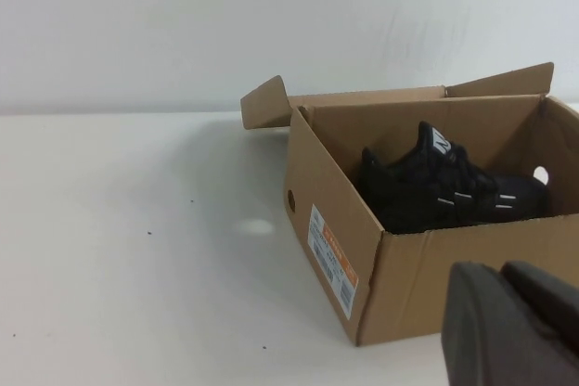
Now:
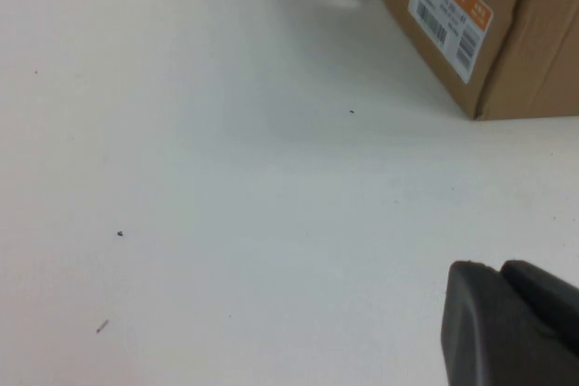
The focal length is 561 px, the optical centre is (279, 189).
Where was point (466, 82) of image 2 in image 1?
[348, 318]
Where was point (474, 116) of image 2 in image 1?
[356, 345]
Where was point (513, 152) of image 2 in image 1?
[384, 376]
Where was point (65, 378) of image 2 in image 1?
out of view
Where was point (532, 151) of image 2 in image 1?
[398, 374]
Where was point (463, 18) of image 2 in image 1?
[341, 271]
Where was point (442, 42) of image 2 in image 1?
[330, 280]
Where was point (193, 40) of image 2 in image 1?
[140, 284]
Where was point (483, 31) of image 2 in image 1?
[354, 288]
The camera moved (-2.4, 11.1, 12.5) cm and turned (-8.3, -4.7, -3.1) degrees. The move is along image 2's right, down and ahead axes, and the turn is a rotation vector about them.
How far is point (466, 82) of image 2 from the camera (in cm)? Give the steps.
Same point in image 1: (348, 318)
Lens distortion: small
With the camera's turn undone = (348, 318) rotated by (8.3, 4.7, 3.1) degrees = (388, 240)
Parallax in y = 240 - 82 = 158 px
Pixels from centre = 240 - 189 = 51 px
Depth = (focal length · move down - pixels from centre · move ahead) / parallax = (561 · 11.1 - 51 · 12.5) / 158 = (6227.1 - 637.5) / 158 = 5589.6 / 158 = 35.4 cm
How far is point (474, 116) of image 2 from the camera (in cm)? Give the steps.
Same point in image 1: (356, 345)
Lens distortion: small
With the camera's turn undone = (356, 345) rotated by (8.3, 4.7, 3.1) degrees = (394, 267)
Parallax in y = 267 - 116 = 151 px
Pixels from centre = 267 - 189 = 78 px
Depth = (focal length · move down - pixels from centre · move ahead) / parallax = (561 · 11.1 - 78 · 12.5) / 151 = (6227.1 - 975) / 151 = 5252.1 / 151 = 34.8 cm
